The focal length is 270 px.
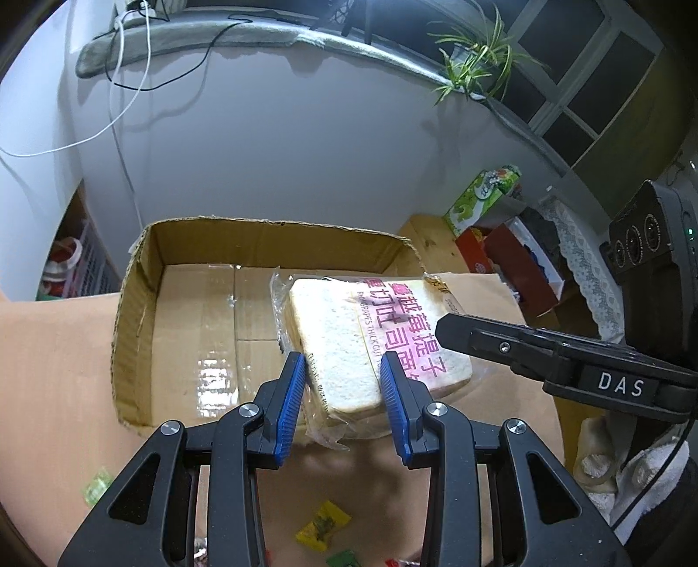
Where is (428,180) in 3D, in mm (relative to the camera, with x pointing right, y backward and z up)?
(250, -720, 324)

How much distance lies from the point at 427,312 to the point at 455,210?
817 mm

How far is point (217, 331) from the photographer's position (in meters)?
0.212

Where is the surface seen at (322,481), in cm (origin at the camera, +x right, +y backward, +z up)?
(-1.8, -18.3, -16.1)

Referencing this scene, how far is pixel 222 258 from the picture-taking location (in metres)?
0.236

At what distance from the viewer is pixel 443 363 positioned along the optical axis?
14.3 centimetres

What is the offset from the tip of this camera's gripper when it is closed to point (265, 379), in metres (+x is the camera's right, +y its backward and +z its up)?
(-0.065, -0.077, -0.040)

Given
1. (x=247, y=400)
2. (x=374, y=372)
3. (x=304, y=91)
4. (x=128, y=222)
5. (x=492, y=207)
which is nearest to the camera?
(x=374, y=372)

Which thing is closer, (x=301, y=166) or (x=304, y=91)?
(x=304, y=91)

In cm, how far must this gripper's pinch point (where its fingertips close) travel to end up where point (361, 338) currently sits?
1.4

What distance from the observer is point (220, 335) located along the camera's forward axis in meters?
0.211

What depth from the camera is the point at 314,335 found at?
5.02 inches

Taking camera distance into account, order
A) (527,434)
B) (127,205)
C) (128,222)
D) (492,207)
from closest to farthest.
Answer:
1. (527,434)
2. (127,205)
3. (128,222)
4. (492,207)

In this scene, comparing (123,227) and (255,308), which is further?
(123,227)

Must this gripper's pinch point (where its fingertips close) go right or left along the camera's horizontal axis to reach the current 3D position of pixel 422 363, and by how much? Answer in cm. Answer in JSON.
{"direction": "right", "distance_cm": 4.3}

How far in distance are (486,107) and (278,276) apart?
667mm

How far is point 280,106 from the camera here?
0.427 m

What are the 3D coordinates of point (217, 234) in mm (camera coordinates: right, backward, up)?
(-110, -212, 48)

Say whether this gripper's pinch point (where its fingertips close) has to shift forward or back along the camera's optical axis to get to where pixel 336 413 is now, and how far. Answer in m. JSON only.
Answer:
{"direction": "back", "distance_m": 0.025}

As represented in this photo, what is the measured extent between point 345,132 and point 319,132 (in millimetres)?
59

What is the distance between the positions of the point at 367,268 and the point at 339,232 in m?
0.067

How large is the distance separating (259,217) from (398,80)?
493 mm

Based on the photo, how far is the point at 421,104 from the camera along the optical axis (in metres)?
0.482

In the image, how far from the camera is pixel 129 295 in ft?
0.490

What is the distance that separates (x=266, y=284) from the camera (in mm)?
253

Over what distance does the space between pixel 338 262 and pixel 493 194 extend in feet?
2.229

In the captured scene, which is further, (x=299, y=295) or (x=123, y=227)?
(x=123, y=227)
